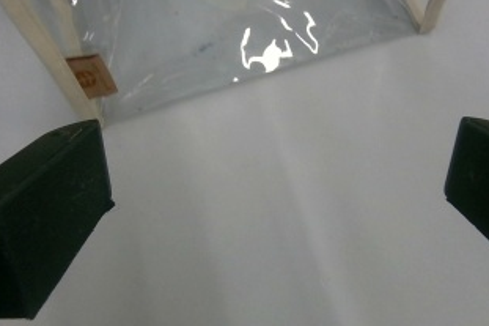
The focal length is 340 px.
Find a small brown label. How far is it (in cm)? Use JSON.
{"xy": [90, 76], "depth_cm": 19.3}
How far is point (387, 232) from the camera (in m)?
0.208
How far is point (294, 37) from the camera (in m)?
0.248
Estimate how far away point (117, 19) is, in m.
0.255
